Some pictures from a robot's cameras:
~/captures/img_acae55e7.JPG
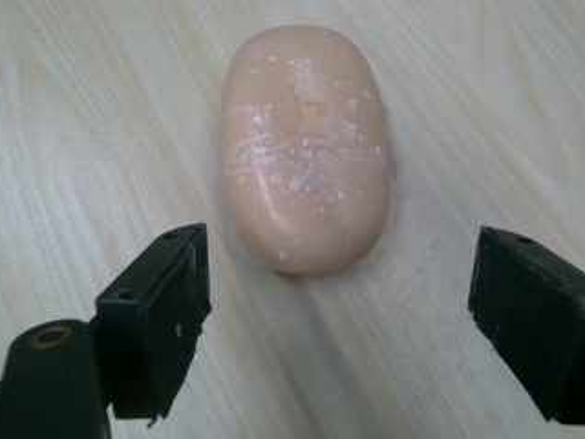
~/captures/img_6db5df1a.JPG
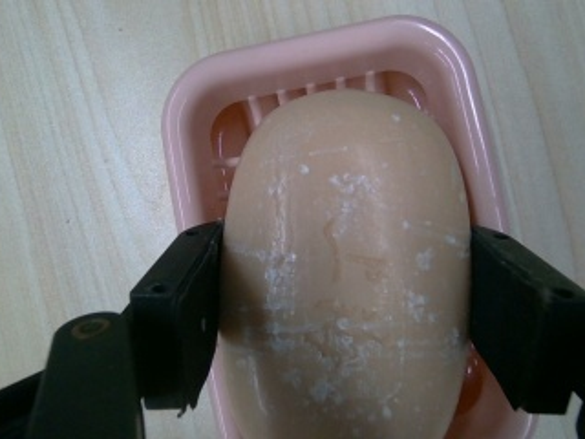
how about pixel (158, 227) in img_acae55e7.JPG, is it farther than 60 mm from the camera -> Yes
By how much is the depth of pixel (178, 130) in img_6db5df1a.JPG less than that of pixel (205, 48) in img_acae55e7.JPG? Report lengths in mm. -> 58 mm
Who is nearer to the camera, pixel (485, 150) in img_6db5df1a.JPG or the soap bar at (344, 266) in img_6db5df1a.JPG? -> The soap bar at (344, 266) in img_6db5df1a.JPG
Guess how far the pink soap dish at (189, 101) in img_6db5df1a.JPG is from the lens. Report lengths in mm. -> 107 mm
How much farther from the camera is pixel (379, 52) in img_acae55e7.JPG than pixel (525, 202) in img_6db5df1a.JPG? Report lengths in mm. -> 36 mm
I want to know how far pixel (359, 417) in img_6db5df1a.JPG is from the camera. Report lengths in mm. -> 68 mm
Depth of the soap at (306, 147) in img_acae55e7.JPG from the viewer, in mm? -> 128 mm
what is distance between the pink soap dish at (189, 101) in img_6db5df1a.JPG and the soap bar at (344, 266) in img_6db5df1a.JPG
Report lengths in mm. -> 65 mm
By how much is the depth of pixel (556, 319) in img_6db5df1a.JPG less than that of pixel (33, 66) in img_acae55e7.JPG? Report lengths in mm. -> 98 mm
